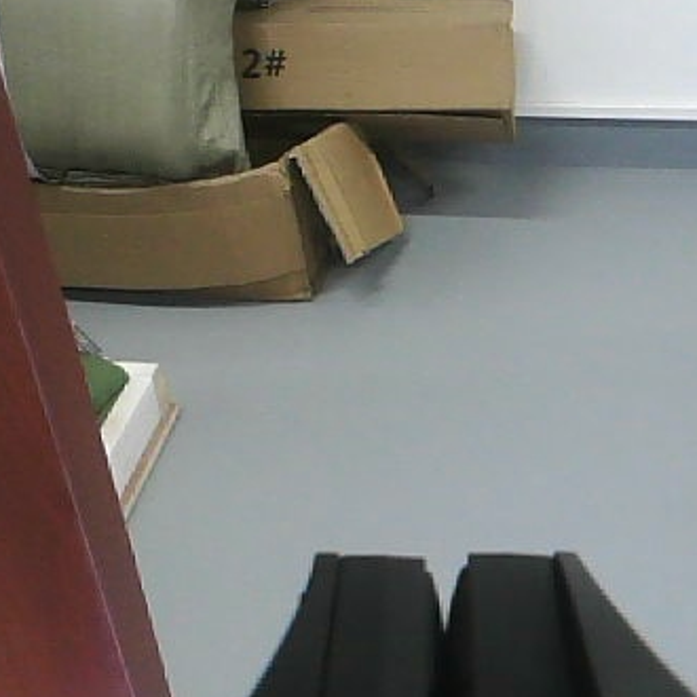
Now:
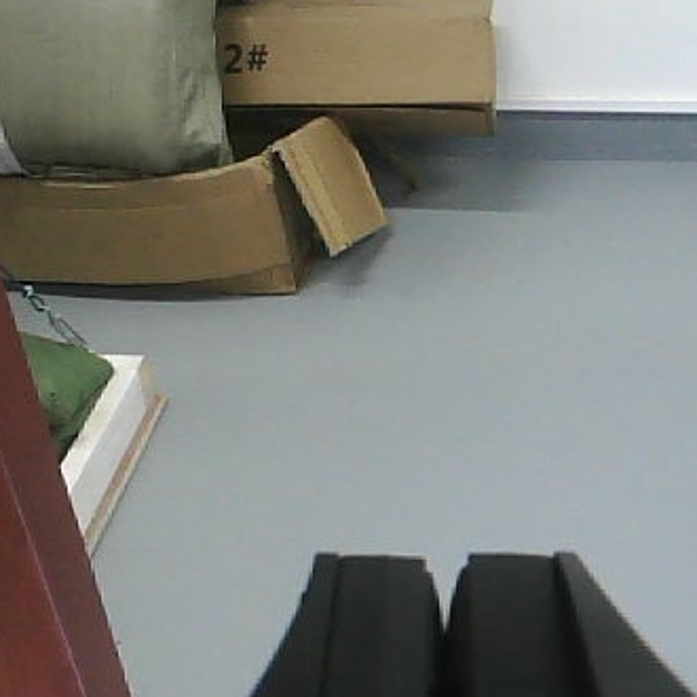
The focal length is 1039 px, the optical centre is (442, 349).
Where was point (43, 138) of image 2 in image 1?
[59, 143]
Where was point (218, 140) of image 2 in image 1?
[235, 146]
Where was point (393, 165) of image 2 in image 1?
[411, 172]
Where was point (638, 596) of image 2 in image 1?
[657, 614]
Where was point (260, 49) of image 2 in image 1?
[279, 54]
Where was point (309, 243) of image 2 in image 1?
[325, 250]
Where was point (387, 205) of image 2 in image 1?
[404, 212]
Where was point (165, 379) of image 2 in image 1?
[179, 386]
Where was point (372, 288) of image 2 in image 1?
[388, 295]
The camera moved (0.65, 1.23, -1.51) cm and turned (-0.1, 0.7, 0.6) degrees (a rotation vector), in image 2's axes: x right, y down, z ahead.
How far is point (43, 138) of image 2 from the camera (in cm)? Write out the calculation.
In image 1: (59, 143)
Lens distortion: small
Without the rotation = (59, 143) rotated by (0.1, -0.7, -0.6) degrees = (42, 144)
Shift in y = 144 - 138 = 6 px, too small to triangulate
Estimated depth ≈ 161.0 cm
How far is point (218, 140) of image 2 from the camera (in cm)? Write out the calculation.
In image 1: (235, 146)
Lens distortion: small
Without the rotation = (235, 146) rotated by (0.1, -0.7, -0.6) degrees = (220, 146)
Shift in y = 146 - 140 = 6 px, too small to triangulate
Estimated depth ≈ 166.6 cm
